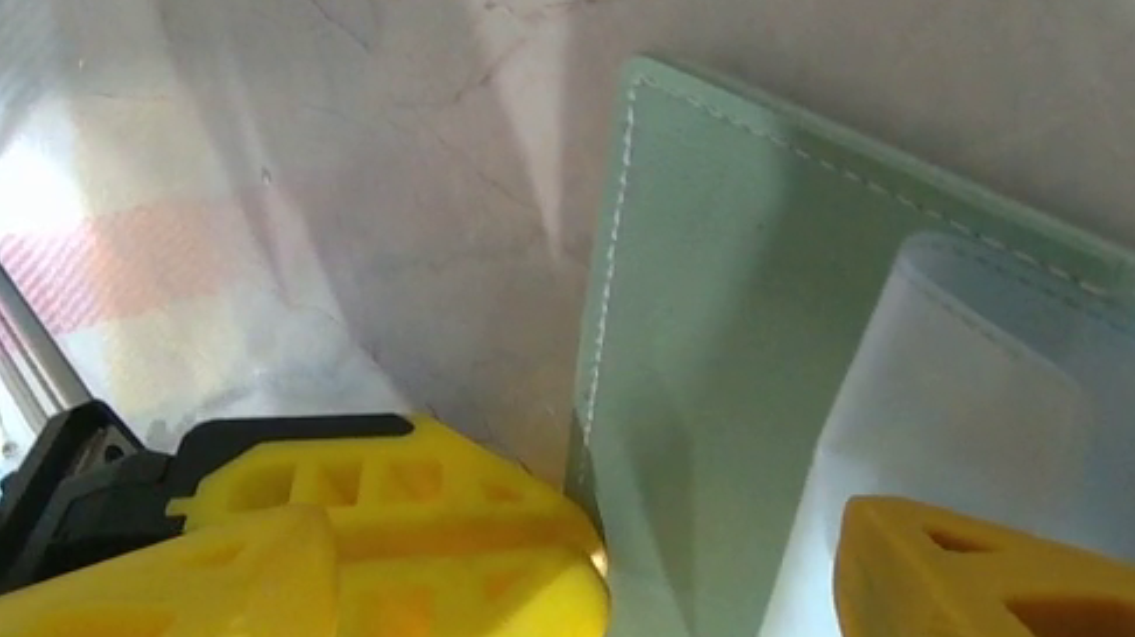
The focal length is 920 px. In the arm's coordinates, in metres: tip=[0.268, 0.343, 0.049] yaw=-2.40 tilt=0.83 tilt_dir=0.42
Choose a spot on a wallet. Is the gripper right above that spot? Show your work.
Wallet: at (732, 320)
Where the gripper would land: (788, 434)
Offset right in the image ~ -0.009 m
Offset up in the image ~ 0.014 m
Image right, in the arm's axes = (cos(yaw), sin(yaw)) = (cos(-2.40), sin(-2.40)) = (-0.737, -0.675)
Image up, in the arm's axes = (-sin(yaw), cos(yaw)) = (0.675, -0.737)
Move = offset right * image right + offset up * image up = -0.009 * (-0.737, -0.675) + 0.014 * (0.675, -0.737) = (0.016, -0.004) m
Target = tip + move = (0.268, 0.343) + (0.016, -0.004) = (0.284, 0.339) m
Distance to move = sqrt(0.016**2 + (-0.004)**2) = 0.016 m
Lined up (within 0.02 m)? 0.016 < 0.02, so yes
